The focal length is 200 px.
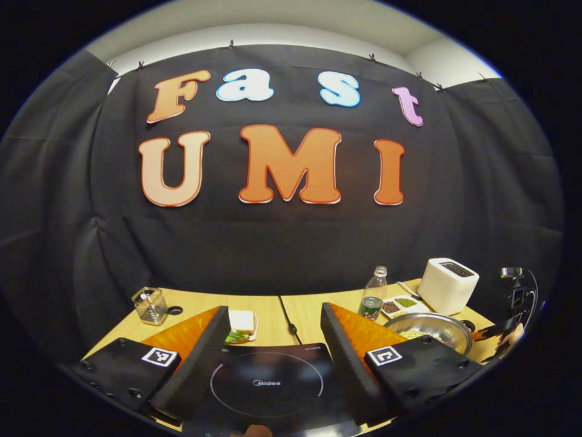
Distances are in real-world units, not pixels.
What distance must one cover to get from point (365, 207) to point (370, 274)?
1.046ft

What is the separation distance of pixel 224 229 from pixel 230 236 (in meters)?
0.036

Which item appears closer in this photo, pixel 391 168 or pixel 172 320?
pixel 172 320

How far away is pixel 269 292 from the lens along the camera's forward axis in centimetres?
72.6

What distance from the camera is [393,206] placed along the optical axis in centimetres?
69.4

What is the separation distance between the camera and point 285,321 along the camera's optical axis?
524 mm

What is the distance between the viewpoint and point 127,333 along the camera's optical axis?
301 millimetres

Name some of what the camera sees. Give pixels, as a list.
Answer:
- pot (431,328)
- cooktop (266,383)

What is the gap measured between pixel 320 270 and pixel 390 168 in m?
0.528

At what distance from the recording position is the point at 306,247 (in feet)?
2.288

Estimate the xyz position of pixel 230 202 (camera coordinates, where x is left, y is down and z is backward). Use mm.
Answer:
(206, -63, -634)

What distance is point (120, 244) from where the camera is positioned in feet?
1.864

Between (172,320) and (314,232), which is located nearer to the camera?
(172,320)

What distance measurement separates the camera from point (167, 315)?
0.449 meters

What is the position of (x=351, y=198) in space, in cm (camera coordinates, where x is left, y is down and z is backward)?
(-21.9, -8.3, -67.4)

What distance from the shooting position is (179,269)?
25.92 inches

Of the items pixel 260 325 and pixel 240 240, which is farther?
pixel 240 240

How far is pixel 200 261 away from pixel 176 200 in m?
0.278
